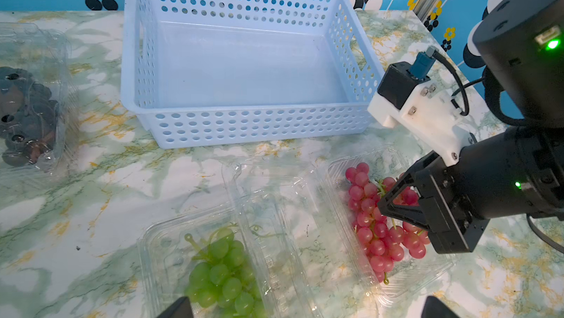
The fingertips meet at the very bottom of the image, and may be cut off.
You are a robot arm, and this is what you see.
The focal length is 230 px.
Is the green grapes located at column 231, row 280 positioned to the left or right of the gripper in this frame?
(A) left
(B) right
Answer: (A)
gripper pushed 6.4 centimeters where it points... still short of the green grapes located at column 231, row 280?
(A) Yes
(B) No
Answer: (A)
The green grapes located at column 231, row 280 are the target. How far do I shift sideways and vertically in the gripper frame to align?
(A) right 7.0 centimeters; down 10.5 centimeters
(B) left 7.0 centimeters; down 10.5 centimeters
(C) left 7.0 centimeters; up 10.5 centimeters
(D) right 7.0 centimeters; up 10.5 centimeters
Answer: (B)
